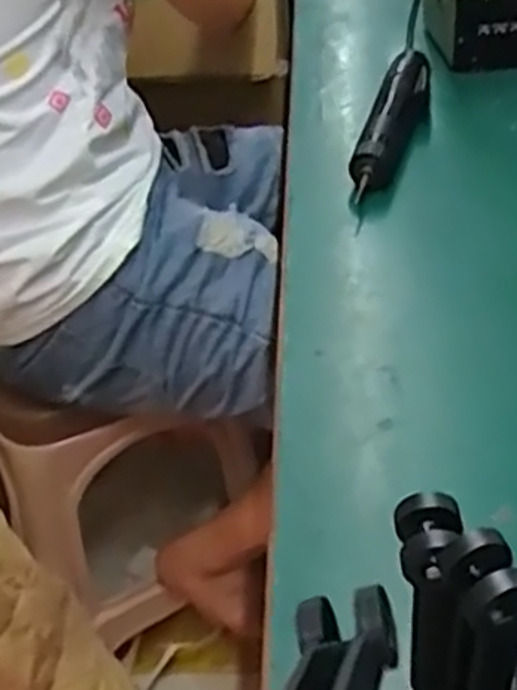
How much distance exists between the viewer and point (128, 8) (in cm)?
86.9

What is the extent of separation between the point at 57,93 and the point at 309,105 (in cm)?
23.4

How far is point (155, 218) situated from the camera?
86.9cm

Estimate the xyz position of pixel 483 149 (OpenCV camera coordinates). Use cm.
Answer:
(19.0, -16.5, 75.3)

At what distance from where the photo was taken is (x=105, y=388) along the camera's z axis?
0.893 m

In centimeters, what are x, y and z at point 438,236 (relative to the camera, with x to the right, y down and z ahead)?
(13.1, -7.9, 65.5)

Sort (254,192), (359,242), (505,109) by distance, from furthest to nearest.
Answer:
1. (254,192)
2. (505,109)
3. (359,242)

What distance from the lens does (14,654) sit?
84.8 centimetres

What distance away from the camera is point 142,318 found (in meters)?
0.860

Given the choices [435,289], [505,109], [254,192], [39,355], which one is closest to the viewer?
[435,289]

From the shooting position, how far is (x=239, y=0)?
3.316 feet

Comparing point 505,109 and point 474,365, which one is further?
point 505,109

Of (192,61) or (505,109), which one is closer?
(505,109)

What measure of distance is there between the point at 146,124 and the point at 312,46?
0.191 meters

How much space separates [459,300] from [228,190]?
1.749 feet

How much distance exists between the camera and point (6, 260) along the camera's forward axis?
81.7 centimetres

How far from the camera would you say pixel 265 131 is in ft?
3.756

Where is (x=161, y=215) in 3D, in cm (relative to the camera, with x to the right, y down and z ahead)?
(-9.3, -12.5, 87.9)

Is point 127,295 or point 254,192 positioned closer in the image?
point 127,295

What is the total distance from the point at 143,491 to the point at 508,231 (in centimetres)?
88.1

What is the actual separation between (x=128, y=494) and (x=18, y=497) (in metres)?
0.385

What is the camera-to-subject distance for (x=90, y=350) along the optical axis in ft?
2.903

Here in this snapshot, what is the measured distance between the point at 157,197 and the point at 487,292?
40.7 cm
